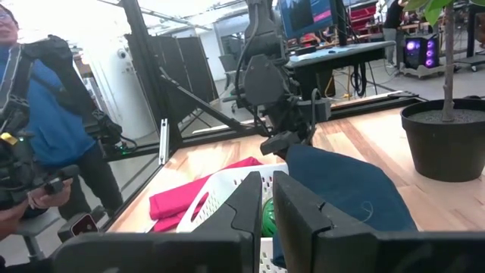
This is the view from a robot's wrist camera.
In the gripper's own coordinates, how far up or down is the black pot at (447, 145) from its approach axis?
It's 7.4 centimetres down in the gripper's frame.
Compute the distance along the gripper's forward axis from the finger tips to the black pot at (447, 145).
About 22.1 centimetres along the axis.
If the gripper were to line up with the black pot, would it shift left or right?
I'm going with right.
